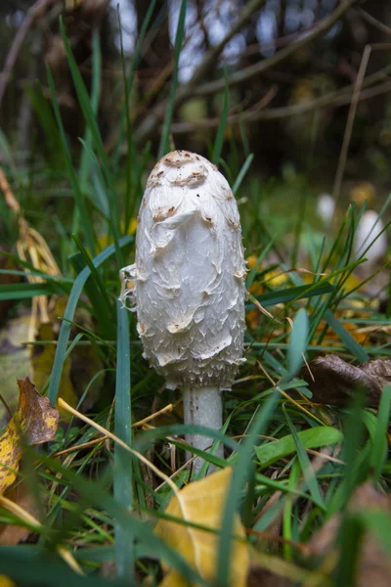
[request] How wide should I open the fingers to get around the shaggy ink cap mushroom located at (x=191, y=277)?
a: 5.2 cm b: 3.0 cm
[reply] a
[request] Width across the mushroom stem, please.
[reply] 1.8 cm
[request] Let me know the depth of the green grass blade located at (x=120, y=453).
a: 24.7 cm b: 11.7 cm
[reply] a
